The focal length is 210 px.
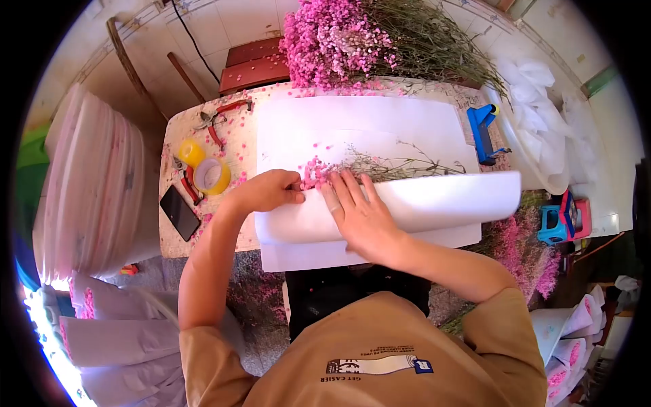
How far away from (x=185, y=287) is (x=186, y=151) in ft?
1.20

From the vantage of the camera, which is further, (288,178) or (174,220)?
(174,220)

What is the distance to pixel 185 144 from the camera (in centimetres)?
43.2

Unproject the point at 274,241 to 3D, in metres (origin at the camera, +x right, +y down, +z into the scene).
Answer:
(-0.107, 0.055, 0.375)

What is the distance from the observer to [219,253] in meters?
0.27

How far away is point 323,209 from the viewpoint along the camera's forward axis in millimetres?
365

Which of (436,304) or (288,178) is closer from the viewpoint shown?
(288,178)

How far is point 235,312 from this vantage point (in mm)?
1015

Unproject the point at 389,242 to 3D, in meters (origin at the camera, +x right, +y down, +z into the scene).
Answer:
(0.083, 0.045, 0.297)

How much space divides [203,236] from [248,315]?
969 millimetres

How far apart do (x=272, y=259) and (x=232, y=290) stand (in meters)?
0.77

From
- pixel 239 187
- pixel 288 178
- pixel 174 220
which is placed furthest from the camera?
pixel 174 220

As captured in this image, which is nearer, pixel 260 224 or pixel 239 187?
pixel 239 187

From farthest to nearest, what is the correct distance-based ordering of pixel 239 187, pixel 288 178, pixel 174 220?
pixel 174 220 → pixel 288 178 → pixel 239 187

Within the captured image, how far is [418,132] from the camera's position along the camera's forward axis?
1.686 feet

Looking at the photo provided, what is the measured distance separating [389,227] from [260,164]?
35.1 cm

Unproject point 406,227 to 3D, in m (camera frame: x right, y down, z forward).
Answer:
(0.123, 0.025, 0.331)

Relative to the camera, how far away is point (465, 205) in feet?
1.03

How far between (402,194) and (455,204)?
9.9 cm

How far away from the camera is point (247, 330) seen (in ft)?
3.31

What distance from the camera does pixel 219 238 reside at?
26.8 cm

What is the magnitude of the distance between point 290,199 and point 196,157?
31.5 centimetres

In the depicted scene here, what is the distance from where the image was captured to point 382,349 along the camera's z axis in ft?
0.81
